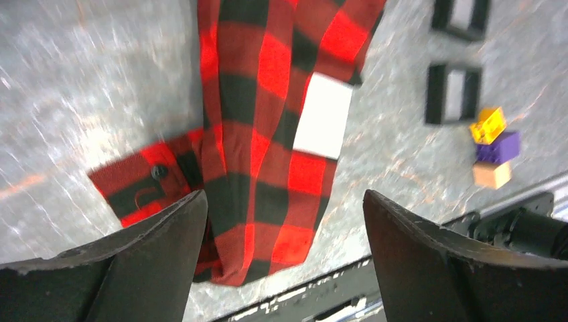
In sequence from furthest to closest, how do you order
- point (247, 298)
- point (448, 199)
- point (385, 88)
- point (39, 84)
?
point (448, 199) → point (385, 88) → point (247, 298) → point (39, 84)

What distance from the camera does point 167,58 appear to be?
0.220 meters

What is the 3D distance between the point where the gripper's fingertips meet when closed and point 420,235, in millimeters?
74

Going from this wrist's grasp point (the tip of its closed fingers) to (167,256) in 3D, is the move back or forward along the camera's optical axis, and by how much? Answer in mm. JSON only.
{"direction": "back", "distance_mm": 49}

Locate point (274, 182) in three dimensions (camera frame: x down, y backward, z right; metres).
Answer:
(0.018, -0.262, -0.012)

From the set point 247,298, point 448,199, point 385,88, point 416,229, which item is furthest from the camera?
point 448,199

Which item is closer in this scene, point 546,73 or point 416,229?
point 416,229

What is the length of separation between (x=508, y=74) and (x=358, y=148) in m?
0.261

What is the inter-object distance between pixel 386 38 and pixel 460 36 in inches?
4.02

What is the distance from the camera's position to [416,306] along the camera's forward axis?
8.9cm

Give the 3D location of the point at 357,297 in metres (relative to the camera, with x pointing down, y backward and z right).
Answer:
(0.160, -0.341, 0.081)

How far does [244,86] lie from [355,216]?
19.2 centimetres

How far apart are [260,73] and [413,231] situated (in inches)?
6.45

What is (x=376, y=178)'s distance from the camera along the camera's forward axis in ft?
1.066

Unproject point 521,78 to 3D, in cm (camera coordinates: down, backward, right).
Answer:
(-11.7, -40.3, 32.7)

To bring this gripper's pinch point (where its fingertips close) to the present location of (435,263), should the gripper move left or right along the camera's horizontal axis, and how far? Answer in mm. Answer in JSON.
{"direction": "right", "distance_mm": 42}

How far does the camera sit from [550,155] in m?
0.467

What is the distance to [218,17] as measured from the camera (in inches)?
8.27

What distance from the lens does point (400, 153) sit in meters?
0.333

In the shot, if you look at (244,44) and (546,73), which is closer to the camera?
(244,44)

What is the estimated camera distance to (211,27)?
0.691 ft

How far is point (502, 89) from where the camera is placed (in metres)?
0.389

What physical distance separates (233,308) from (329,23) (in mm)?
285

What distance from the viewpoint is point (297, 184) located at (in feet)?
0.914

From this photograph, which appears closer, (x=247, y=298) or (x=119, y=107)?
(x=119, y=107)

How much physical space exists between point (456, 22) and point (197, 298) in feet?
1.335

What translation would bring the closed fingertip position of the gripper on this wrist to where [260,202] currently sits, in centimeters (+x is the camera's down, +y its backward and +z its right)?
(1.7, -10.4, -2.2)
